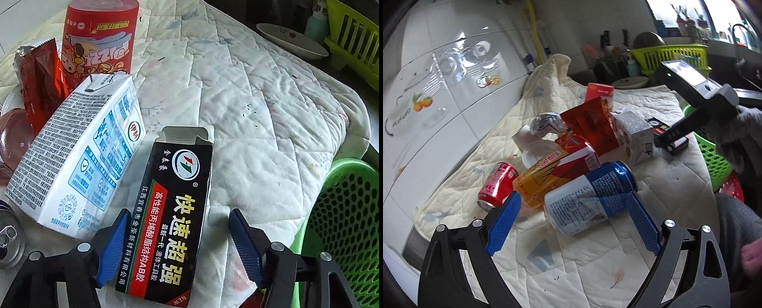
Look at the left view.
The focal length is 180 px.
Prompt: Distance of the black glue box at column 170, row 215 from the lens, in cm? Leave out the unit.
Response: 10.0

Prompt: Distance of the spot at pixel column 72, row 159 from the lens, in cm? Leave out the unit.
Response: 7.5

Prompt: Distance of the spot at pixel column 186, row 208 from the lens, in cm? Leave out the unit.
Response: 10.2

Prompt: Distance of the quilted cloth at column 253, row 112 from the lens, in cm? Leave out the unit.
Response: 17.5

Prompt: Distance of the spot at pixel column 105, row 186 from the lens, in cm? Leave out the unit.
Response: 11.2

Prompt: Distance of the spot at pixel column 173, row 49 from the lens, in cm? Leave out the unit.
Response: 26.9

